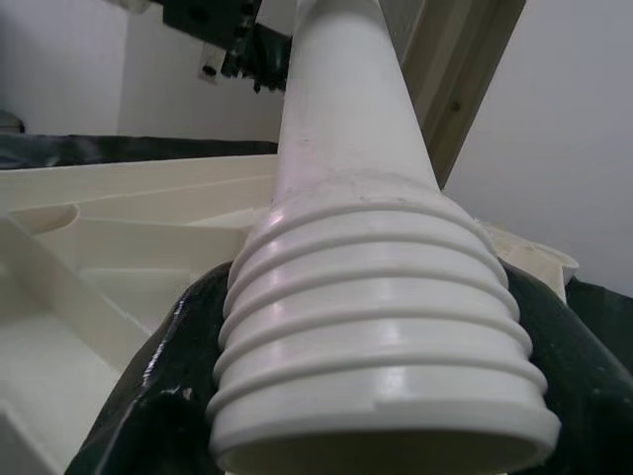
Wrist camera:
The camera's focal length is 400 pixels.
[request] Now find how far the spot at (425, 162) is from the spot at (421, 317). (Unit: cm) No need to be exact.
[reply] about 3 centimeters
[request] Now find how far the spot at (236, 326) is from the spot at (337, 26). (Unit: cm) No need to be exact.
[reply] about 9 centimeters
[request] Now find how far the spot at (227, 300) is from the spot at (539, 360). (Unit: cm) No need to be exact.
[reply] about 5 centimeters
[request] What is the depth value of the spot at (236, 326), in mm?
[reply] about 61 millimeters
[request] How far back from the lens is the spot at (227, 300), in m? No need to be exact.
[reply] about 0.07 meters
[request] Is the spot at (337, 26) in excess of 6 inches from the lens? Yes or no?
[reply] no
